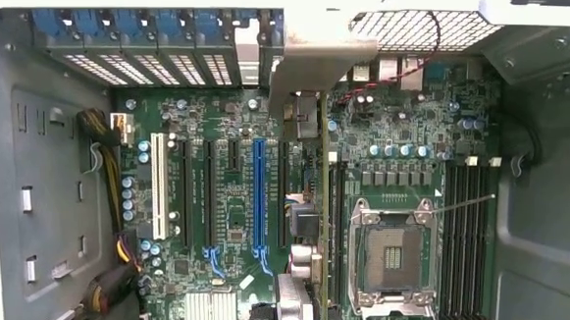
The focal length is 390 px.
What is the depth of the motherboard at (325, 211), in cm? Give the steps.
Actual span ~ 31.6 cm
Opposite edges: (122, 207), (492, 215)
Span in the image = sqrt((492 - 122)**2 + (215 - 207)**2) = 370 px
Distance from the camera = focal length * actual span / span in the image = 390 * 31.6 / 370 = 33.3 cm
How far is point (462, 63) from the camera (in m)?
0.30
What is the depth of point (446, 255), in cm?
33.5
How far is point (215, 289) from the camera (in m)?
0.33
